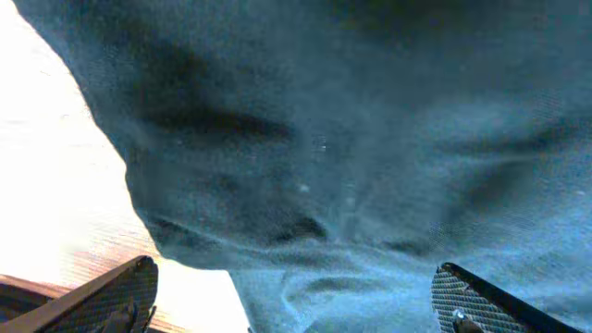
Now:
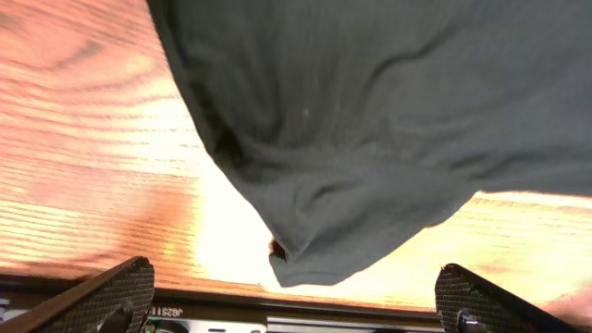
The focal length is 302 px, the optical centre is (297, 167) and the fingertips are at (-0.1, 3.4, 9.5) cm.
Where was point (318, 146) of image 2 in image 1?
[319, 234]
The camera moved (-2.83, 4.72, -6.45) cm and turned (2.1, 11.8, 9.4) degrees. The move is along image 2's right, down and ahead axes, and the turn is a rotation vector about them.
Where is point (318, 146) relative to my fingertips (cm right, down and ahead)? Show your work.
Same point in image 1: (319, 234)
Lens distortion: small
Without the rotation = (319, 234) rotated by (-2.1, -11.8, -9.4) degrees = (268, 246)
Disparity in y = 246 - 146 = 100 px
Pixels from centre = 246 - 167 = 79 px
Depth = (focal length × move down - pixels from centre × move ahead) / disparity = (302 × 4.72 - 79 × (-6.45)) / 100 = (1425.44 - (-509.55)) / 100 = 1934.99 / 100 = 19.3 cm
Right of the camera = (x - centre x) × depth / focal length = (318 - 297) × 19.3 / 302 = 1.3 cm
Down from the camera = (y - centre y) × depth / focal length = (146 - 167) × 19.3 / 302 = -1.3 cm
From the fingertips = (right, down, depth) - fingertips = (1.3, -1.3, 19.3) - (-0.1, 3.4, 9.5) = (1.4, -4.7, 9.8) cm
Would closing now pinch that exact spot? no
